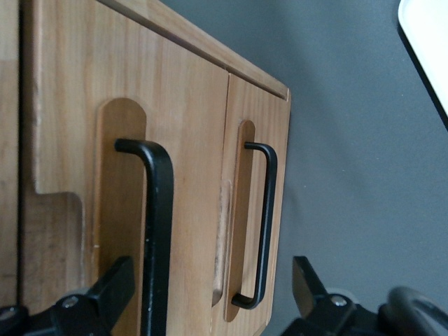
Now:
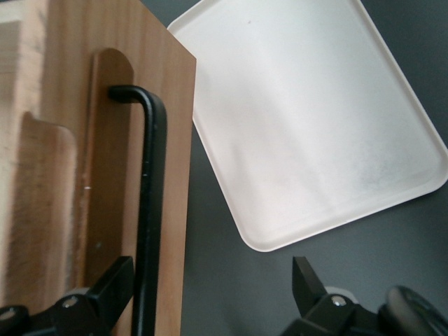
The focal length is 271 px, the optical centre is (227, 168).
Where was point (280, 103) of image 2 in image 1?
out of view
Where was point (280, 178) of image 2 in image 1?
out of view
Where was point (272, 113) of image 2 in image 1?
out of view
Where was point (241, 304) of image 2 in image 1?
out of view
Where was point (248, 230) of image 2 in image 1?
out of view
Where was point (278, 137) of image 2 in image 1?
out of view
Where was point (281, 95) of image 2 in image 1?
out of view
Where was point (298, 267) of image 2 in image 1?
on the gripper
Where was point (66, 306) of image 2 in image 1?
on the gripper
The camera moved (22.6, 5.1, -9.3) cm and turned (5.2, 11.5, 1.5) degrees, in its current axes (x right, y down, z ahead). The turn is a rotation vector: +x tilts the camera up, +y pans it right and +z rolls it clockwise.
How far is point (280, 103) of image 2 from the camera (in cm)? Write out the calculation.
Same point in image 1: out of view, so can't triangulate
Estimated depth ≈ 37.3 cm
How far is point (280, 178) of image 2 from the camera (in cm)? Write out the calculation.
Same point in image 1: out of view, so can't triangulate
Estimated depth ≈ 37.2 cm
